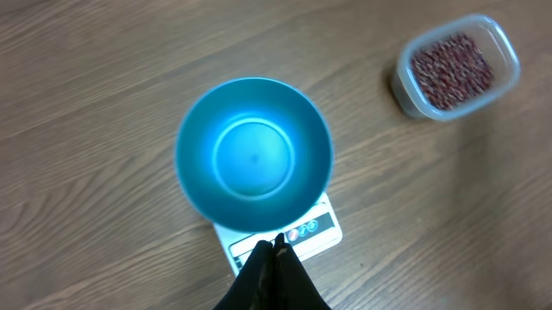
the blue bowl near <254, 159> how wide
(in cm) 16.9
